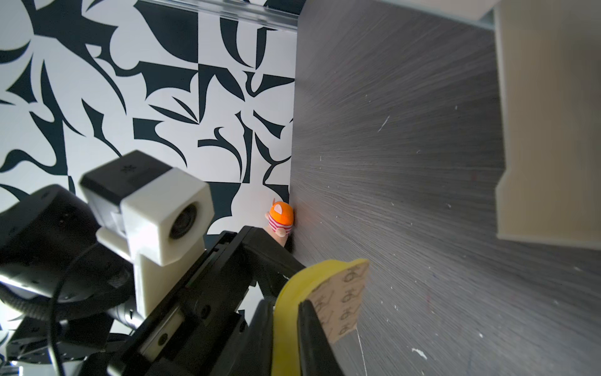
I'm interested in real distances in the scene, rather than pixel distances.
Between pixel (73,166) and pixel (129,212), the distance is twenty-nine inches.
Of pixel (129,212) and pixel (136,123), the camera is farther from pixel (136,123).
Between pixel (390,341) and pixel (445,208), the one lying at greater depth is pixel (390,341).
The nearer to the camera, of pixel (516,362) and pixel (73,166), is pixel (516,362).
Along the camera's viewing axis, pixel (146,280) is four inches out.
